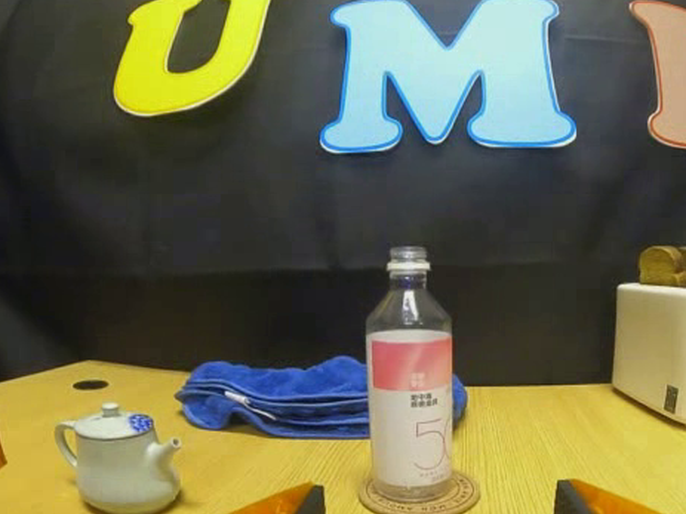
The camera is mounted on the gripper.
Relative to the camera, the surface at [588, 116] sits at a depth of 61.6 cm.
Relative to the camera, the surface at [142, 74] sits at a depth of 78.6 cm.
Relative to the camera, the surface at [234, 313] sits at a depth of 72.8 cm.
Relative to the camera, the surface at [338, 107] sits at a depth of 70.1 cm.
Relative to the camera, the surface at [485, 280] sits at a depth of 64.3 cm.
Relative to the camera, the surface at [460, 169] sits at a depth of 65.5 cm.
